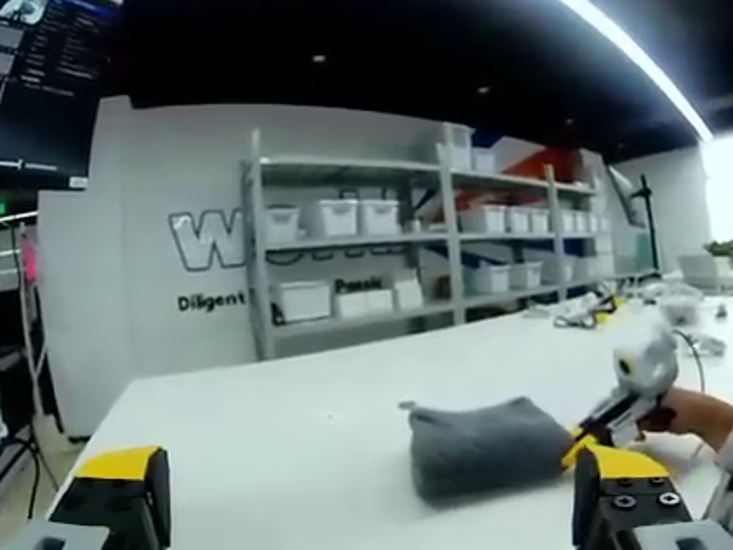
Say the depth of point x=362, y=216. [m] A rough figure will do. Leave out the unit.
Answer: 2.5
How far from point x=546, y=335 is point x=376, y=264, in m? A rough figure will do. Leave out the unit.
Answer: 2.2
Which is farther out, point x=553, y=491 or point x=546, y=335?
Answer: point x=546, y=335
